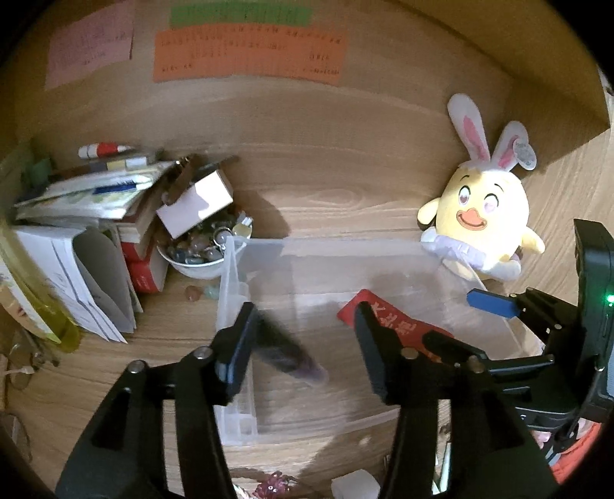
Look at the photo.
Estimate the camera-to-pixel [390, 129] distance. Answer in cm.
26.7 centimetres
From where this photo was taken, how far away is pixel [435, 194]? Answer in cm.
35.5 centimetres
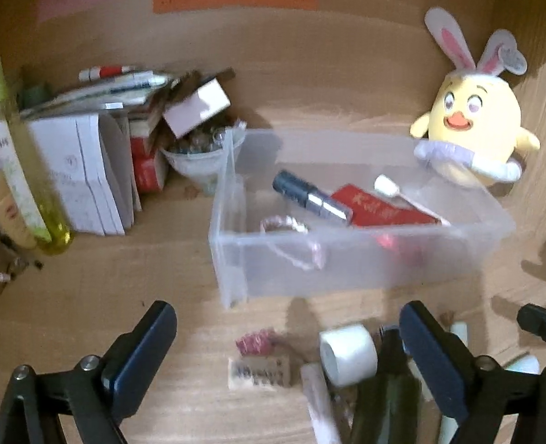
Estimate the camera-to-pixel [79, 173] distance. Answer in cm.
21.5 centimetres
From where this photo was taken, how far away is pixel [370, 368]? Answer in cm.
14.8 centimetres
